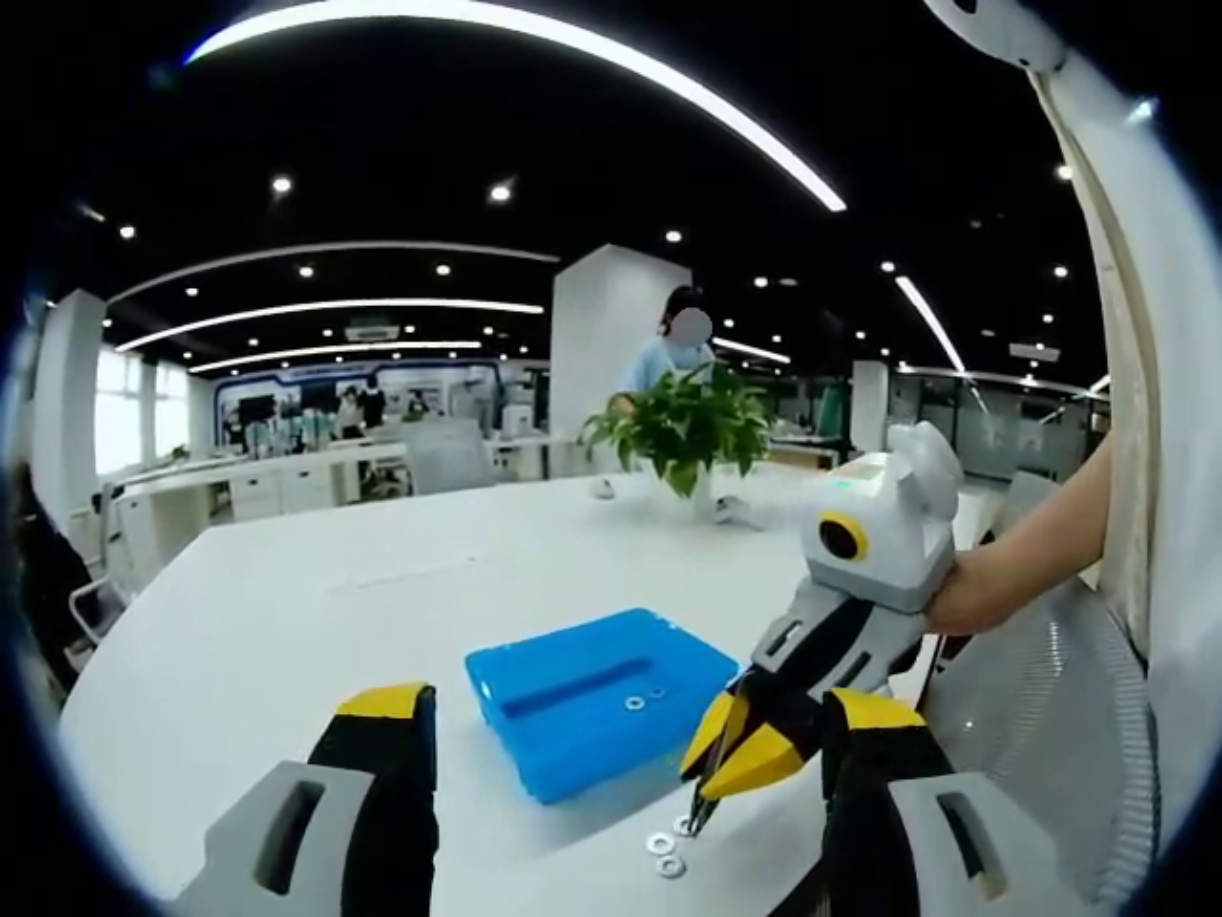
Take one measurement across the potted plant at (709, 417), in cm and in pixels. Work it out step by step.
Actual size ≈ 33.3 cm
Opposite edges: (619, 458), (760, 396)
Size in the image = √((760 - 619)² + (458 - 396)²) = 154 px
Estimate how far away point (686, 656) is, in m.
0.308
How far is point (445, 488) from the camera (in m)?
1.635
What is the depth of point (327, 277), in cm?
290.9
